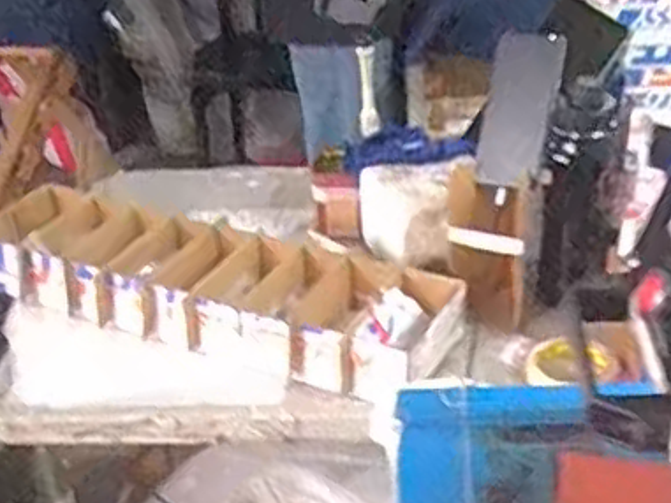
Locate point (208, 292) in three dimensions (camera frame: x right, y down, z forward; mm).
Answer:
(-150, 50, 1215)

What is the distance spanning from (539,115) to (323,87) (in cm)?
114.5

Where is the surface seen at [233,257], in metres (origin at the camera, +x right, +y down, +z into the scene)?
(-0.128, 0.009, 1.287)

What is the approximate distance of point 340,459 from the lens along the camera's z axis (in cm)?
146.6

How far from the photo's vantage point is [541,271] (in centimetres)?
122.2

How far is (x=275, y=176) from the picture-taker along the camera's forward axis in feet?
5.430

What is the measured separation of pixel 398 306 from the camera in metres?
1.206

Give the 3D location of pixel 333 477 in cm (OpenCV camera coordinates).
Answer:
(-0.2, 33.4, 147.8)

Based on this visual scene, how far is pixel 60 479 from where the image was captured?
138.8 centimetres

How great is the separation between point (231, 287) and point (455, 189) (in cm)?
29.3

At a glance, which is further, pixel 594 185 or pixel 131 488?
pixel 131 488

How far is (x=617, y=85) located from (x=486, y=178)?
220mm

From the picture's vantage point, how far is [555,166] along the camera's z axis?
3.866 feet

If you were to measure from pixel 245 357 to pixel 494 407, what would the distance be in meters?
0.442

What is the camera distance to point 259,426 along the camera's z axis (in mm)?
1137

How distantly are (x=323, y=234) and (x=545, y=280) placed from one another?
338 mm

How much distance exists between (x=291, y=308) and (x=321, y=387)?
135 mm

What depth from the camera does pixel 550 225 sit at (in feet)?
3.965

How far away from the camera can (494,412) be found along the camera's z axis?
800 mm
